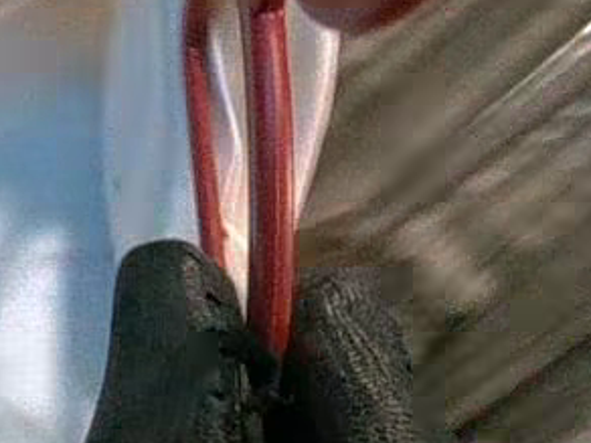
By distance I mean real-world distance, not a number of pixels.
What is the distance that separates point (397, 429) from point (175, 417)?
0.018 metres

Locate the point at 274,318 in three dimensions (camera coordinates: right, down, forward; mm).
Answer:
(-2, 10, 80)

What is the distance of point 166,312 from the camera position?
76 millimetres

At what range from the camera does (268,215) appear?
87mm

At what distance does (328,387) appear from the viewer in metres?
0.071

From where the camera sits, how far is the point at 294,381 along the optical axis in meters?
0.074

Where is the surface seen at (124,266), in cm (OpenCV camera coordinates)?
(-1.9, 0.5, 8.8)

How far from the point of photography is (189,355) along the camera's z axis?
6.9 centimetres

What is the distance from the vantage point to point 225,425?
0.062m

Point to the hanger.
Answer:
[251, 116]

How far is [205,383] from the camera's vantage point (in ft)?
0.213

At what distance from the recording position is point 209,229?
11.7cm
